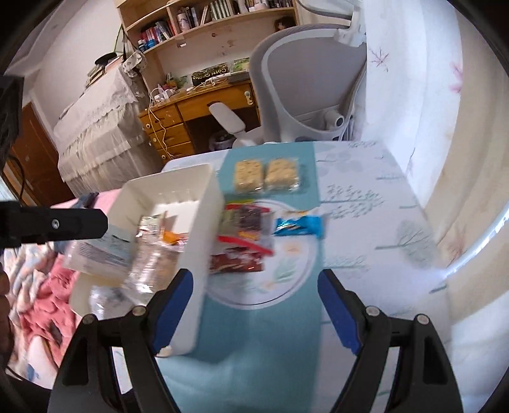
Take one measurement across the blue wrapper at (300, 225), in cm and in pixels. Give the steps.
True size: about 7.6 cm
Opposite edges: (276, 224), (322, 227)
Size in pixels = sqrt((322 - 276)^2 + (227 - 224)^2) = 46 px
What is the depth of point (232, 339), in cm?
22.8
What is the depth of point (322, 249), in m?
0.29
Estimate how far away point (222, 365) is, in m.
0.20
